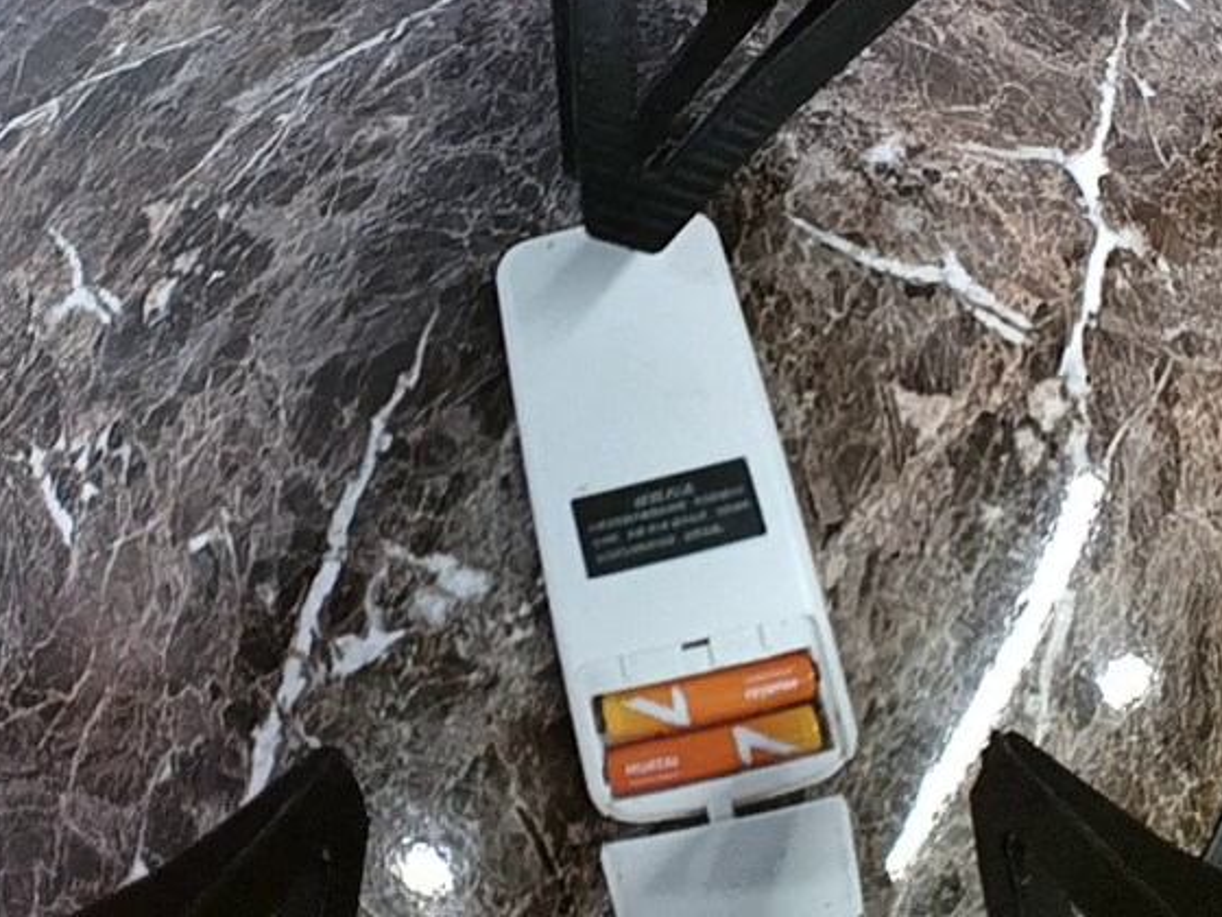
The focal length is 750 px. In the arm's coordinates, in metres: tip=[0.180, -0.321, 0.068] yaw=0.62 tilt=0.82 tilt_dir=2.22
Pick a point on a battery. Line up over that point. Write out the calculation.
Battery: pixel (651, 765)
Spot straight below the gripper: (676, 764)
Error right in the image ≈ -0.005 m
Error up in the image ≈ 0.000 m
Image right, in the arm's axes = (cos(yaw), sin(yaw)) = (cos(0.62), sin(0.62)) = (0.814, 0.581)
Image up, in the arm's axes = (-sin(yaw), cos(yaw)) = (-0.581, 0.814)
Move = error right * image right + error up * image up = -0.005 * (0.814, 0.581) + 0.000 * (-0.581, 0.814) = (-0.004, -0.003) m
Goal = tip + move = (0.180, -0.321) + (-0.004, -0.003) = (0.176, -0.324) m
Distance to move = sqrt((-0.004)^2 + (-0.003)^2) = 0.005 m
Lined up before the move (within 0.02 m)? 0.005 < 0.02, so yes
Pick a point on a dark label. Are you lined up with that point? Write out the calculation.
Dark label: pixel (640, 525)
Spot straight below the gripper: (676, 764)
Error right in the image ≈ -0.007 m
Error up in the image ≈ 0.048 m
Image right, in the arm's axes = (cos(yaw), sin(yaw)) = (cos(0.62), sin(0.62)) = (0.814, 0.581)
Image up, in the arm's axes = (-sin(yaw), cos(yaw)) = (-0.581, 0.814)
Move = error right * image right + error up * image up = -0.007 * (0.814, 0.581) + 0.048 * (-0.581, 0.814) = (-0.034, 0.035) m
Goal = tip + move = (0.180, -0.321) + (-0.034, 0.035) = (0.146, -0.286) m
Distance to move = sqrt((-0.034)^2 + 0.035^2) = 0.049 m
Lined up (within 0.02 m)? 0.049 >= 0.02, so no
